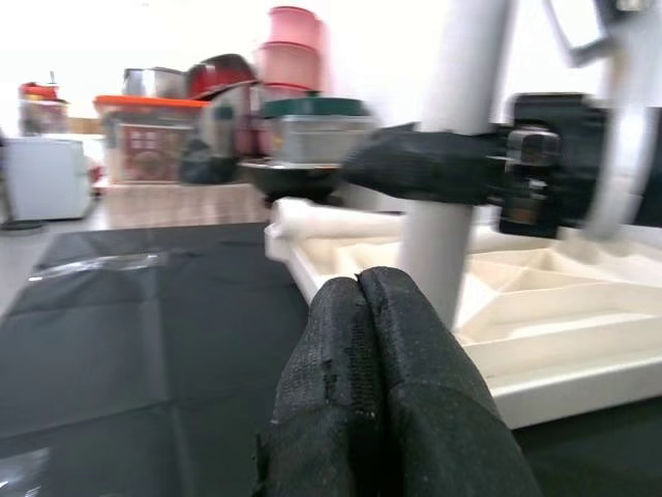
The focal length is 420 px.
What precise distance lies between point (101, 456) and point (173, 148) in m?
1.106

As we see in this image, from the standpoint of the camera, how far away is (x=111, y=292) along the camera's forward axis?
471mm

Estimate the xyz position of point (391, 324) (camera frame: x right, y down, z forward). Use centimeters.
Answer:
(0.9, 1.4, 7.1)

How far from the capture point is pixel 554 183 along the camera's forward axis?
6.52 inches

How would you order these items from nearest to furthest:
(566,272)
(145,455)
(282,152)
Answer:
(145,455) → (566,272) → (282,152)

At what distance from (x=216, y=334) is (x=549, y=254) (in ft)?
1.225

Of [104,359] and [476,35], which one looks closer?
[476,35]

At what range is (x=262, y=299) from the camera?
0.473 m

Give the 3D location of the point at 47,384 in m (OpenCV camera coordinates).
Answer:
(-0.221, 0.108, 0.317)

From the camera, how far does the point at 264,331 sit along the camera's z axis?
40.4 centimetres

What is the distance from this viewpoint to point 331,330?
6.9cm

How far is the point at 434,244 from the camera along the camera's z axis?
0.198 m

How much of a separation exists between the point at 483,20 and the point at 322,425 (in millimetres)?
162

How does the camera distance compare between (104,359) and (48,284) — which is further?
(48,284)

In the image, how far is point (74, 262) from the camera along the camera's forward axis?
0.547 meters

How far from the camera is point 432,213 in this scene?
0.632ft

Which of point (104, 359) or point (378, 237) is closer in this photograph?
point (104, 359)

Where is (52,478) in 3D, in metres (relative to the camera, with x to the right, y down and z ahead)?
(-0.161, 0.134, 0.236)

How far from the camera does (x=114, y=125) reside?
45.49 inches

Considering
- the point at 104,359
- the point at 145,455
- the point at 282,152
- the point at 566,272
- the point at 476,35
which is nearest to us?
the point at 476,35

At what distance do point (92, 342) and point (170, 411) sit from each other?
13.6 cm

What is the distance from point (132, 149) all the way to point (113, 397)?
1.037m

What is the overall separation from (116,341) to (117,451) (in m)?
0.144
